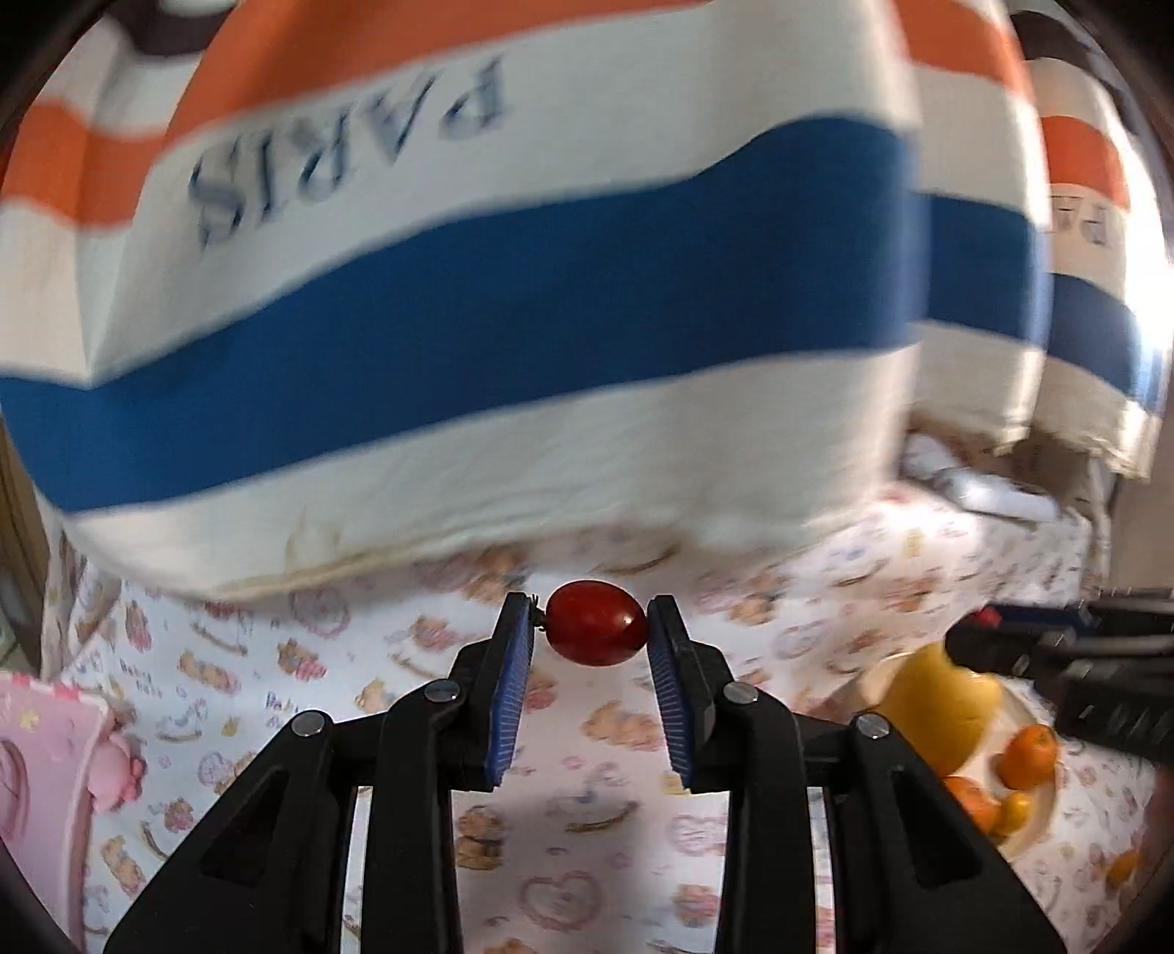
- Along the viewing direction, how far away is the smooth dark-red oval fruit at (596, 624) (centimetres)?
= 11.0
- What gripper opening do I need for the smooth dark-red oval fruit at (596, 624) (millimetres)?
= 27
